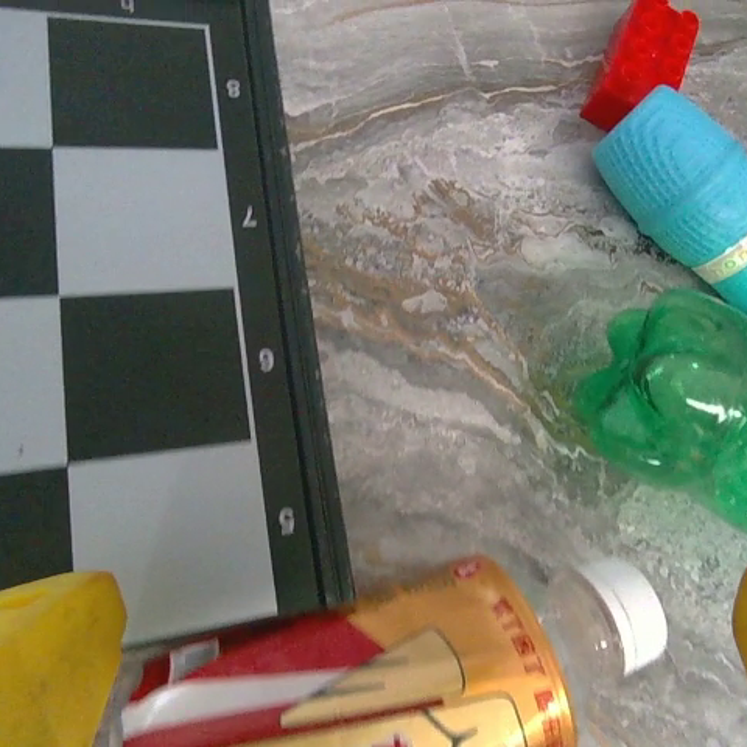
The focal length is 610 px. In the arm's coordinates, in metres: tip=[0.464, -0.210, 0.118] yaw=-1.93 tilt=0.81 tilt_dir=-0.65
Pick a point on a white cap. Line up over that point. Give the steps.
White cap: pixel (627, 610)
Going straight down, the gripper lands at: (357, 595)
Offset right in the image ≈ 0.071 m
Offset up in the image ≈ -0.004 m
Image right, in the arm's axes = (cos(yaw), sin(yaw)) = (cos(-1.93), sin(-1.93)) = (-0.352, -0.936)
Image up, in the arm's axes = (-sin(yaw), cos(yaw)) = (0.936, -0.352)
Move = offset right · image right + offset up · image up = 0.071 · (-0.352, -0.936) + (-0.004) · (0.936, -0.352) = (-0.029, -0.065) m
Target = tip + move = (0.464, -0.210) + (-0.029, -0.065) = (0.435, -0.275) m
Distance to move = √((-0.029)² + (-0.065)²) = 0.071 m
Lined up to begin with (within 0.02 m)? 0.071 ≥ 0.02, so no
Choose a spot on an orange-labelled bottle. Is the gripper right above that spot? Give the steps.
Orange-labelled bottle: pixel (442, 671)
Going straight down, the gripper lands at: (357, 595)
Offset right in the image ≈ 0.016 m
Offset up in the image ≈ -0.015 m
Image right, in the arm's axes = (cos(yaw), sin(yaw)) = (cos(-1.93), sin(-1.93)) = (-0.352, -0.936)
Image up, in the arm's axes = (-sin(yaw), cos(yaw)) = (0.936, -0.352)
Move = offset right · image right + offset up · image up = 0.016 · (-0.352, -0.936) + (-0.015) · (0.936, -0.352) = (-0.020, -0.010) m
Target = tip + move = (0.464, -0.210) + (-0.020, -0.010) = (0.444, -0.220) m
Distance to move = √((-0.020)² + (-0.010)²) = 0.022 m
Lined up (within 0.02 m)? 0.022 ≥ 0.02, so no
